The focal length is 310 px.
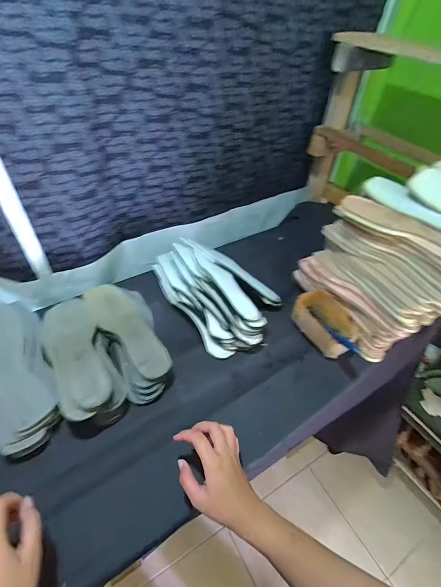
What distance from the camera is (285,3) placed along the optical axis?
719 millimetres

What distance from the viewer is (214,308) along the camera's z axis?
2.031ft

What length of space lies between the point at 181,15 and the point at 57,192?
0.438 meters

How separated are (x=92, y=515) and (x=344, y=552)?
3.568ft

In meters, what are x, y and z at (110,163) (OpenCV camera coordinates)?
(-0.254, -0.302, 0.721)

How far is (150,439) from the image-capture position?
554mm

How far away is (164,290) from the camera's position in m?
0.687

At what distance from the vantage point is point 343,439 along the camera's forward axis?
110.6 cm

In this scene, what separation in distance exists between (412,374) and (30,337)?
0.938 m

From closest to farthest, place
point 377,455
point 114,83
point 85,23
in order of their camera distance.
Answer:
point 85,23, point 114,83, point 377,455

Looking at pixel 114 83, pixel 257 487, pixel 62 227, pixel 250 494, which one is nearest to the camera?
pixel 250 494

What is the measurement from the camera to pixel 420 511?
1205mm

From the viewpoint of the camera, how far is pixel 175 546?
1.037 meters

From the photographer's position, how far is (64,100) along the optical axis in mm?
591

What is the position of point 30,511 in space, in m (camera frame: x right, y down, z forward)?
(-0.206, 0.237, 0.338)

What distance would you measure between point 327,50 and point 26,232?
0.897 meters

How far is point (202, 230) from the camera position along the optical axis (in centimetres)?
105.6

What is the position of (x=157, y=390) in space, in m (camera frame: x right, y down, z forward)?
(-0.105, 0.161, 0.515)

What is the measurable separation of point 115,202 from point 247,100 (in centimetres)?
44.4

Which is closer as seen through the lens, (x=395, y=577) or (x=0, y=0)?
(x=0, y=0)

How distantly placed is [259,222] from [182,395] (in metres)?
0.783

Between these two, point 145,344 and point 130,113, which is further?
point 130,113

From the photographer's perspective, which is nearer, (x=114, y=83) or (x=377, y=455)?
(x=114, y=83)
